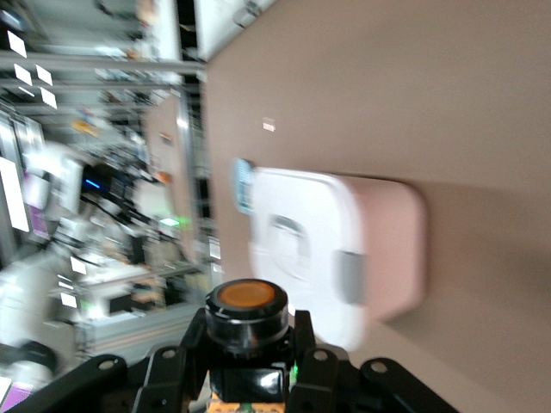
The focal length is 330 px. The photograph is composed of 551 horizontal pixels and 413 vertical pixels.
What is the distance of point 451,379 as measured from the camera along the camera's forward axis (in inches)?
18.02

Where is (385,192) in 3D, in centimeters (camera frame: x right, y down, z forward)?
(14.1, -2.0, 43.6)

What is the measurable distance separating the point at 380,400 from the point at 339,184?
1.066ft

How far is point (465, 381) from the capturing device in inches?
17.25

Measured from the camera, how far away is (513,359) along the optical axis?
0.377m

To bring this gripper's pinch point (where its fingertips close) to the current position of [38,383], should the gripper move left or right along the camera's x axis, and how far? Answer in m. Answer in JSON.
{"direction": "left", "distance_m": 0.311}

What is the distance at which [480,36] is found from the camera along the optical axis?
366 mm

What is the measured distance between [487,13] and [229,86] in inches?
35.81

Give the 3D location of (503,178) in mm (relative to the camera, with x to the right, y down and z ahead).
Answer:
(249, -32, 364)

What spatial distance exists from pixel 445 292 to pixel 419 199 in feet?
0.433

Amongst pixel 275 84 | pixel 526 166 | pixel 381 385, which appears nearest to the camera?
pixel 381 385

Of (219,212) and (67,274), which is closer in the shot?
(67,274)

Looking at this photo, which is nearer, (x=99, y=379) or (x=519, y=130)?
(x=99, y=379)

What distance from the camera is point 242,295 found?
14.2cm

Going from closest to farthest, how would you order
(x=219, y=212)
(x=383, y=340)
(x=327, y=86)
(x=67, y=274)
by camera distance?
1. (x=67, y=274)
2. (x=383, y=340)
3. (x=327, y=86)
4. (x=219, y=212)

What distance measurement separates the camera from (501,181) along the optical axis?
0.366 m

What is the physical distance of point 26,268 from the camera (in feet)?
1.689

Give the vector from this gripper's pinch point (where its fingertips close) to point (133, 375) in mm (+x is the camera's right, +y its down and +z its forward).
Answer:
(-38, -3, -51)

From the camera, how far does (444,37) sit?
405 mm

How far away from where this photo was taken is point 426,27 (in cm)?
42.6

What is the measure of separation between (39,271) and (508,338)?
0.650m

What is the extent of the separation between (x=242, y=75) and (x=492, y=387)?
3.152 feet

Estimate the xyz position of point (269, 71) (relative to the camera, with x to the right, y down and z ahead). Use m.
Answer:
(-0.020, -0.348, 0.850)

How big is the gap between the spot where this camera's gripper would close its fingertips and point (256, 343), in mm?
35

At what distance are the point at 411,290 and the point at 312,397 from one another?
1.403 feet

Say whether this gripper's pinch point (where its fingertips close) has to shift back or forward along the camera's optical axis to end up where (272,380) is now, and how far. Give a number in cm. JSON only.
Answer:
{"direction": "back", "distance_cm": 3.2}
